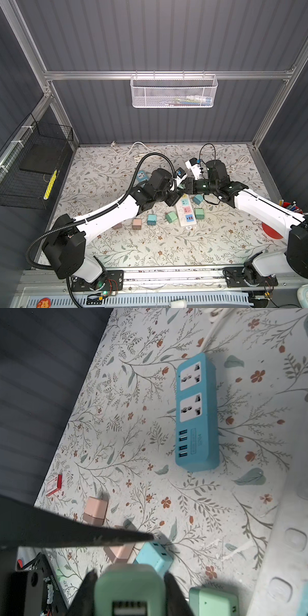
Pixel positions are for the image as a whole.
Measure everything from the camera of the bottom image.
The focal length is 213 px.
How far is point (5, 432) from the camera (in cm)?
60.7
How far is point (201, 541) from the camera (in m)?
0.270
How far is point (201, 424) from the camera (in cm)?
27.9
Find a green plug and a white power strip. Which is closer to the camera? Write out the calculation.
Green plug: pixel (129, 609), depth ≈ 7.4 cm
White power strip: pixel (299, 508), depth ≈ 18.6 cm
Depths: 7.4 < 18.6
Answer: green plug
